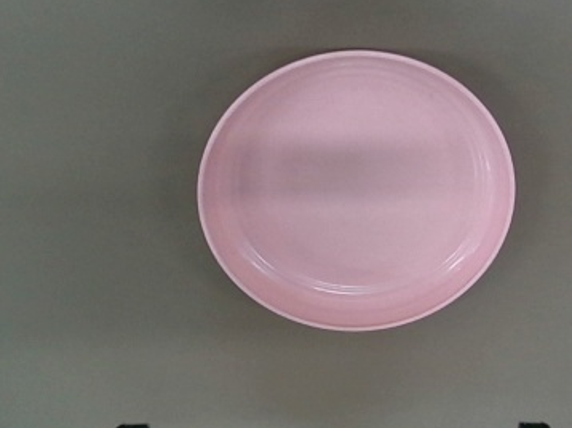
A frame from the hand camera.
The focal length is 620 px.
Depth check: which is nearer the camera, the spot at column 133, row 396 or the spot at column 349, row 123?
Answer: The spot at column 349, row 123
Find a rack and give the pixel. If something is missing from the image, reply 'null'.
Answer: null
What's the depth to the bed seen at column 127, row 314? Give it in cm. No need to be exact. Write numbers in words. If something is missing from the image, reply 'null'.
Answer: null
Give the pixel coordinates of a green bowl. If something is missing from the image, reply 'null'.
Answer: null
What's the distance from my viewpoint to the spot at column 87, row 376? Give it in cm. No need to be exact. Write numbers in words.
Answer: Fifty centimetres
